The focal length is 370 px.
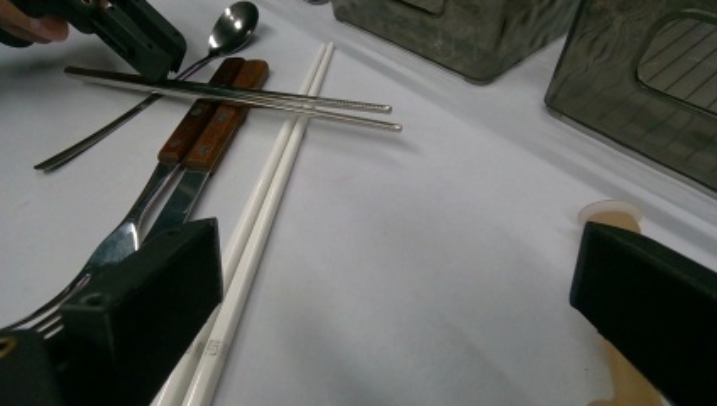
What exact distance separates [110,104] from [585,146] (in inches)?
11.32

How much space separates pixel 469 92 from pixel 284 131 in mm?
109

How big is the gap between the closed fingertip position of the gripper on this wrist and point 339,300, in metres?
0.044

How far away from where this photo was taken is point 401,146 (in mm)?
190

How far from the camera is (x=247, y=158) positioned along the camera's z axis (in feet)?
0.643

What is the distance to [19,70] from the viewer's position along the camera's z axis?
0.949 ft

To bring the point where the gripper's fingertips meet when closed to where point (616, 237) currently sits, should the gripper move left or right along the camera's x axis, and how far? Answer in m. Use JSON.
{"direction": "right", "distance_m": 0.045}

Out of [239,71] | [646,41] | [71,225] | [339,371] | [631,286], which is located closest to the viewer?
[631,286]

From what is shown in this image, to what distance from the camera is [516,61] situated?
223 mm

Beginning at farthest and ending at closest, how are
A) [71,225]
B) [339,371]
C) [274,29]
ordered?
[274,29] → [71,225] → [339,371]

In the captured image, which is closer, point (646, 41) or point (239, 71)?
point (646, 41)

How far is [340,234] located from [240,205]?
0.053m

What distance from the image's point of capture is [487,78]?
215 millimetres

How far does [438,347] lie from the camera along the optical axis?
125 millimetres

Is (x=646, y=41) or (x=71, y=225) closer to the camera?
(x=646, y=41)

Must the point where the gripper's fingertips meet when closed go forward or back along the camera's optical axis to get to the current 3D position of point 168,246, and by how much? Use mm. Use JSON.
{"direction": "back", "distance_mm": 39}

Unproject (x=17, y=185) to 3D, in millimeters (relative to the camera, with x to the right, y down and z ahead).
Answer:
(-187, -10, 200)

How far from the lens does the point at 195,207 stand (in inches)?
6.98

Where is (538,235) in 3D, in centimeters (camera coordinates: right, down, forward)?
(7.3, 1.3, 14.9)

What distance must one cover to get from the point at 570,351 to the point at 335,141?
0.139m

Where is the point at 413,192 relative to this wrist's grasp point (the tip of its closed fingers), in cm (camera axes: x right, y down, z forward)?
(1.7, -1.2, 5.8)

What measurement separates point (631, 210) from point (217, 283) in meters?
0.161

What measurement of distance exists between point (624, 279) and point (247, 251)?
13.0 cm

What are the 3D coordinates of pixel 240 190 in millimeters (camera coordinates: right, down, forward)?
(-58, -6, 181)

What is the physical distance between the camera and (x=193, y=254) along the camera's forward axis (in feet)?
0.248

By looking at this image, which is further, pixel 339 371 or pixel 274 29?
pixel 274 29

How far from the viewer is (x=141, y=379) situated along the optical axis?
2.41 inches
